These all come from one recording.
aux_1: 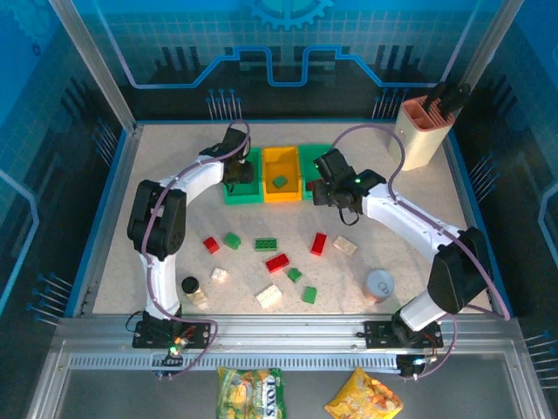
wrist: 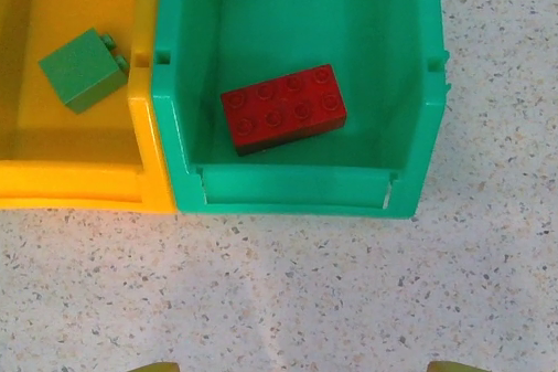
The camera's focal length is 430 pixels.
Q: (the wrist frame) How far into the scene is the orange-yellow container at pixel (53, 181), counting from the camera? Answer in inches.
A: 8.5 inches
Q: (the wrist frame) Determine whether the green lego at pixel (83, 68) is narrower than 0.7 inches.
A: no
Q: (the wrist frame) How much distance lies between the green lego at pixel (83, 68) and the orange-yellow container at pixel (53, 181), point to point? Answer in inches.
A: 2.9 inches
